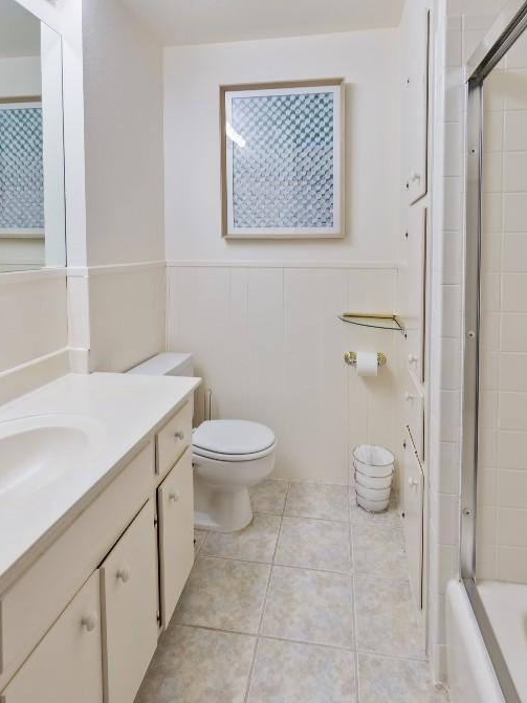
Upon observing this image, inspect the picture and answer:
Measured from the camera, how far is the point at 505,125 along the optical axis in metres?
1.34

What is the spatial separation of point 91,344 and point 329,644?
1.34m

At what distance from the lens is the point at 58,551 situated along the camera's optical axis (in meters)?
0.88

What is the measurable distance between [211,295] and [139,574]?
168cm

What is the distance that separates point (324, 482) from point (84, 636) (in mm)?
1879

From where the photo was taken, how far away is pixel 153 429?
1.30 metres

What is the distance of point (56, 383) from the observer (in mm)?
1721

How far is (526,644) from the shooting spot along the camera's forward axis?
3.91 feet

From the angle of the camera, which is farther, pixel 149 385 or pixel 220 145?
pixel 220 145

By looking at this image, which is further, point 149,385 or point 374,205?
point 374,205

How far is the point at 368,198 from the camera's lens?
2.50 metres

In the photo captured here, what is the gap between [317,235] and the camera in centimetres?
254

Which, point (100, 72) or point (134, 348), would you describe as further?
point (134, 348)

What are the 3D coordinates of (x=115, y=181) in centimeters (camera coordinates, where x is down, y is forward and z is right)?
(-72, 208, -63)

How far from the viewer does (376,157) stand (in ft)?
8.10

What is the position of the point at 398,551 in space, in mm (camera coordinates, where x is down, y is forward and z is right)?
(854, 2142, 577)

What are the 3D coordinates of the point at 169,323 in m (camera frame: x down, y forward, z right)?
(-0.16, 2.78, -0.53)

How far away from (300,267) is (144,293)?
814mm

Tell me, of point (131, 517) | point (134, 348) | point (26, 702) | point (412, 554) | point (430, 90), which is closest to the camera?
point (26, 702)

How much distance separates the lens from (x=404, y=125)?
216 cm

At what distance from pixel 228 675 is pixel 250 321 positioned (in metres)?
1.64

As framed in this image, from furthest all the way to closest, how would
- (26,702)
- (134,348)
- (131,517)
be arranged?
(134,348) → (131,517) → (26,702)

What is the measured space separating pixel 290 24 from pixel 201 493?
2263 mm
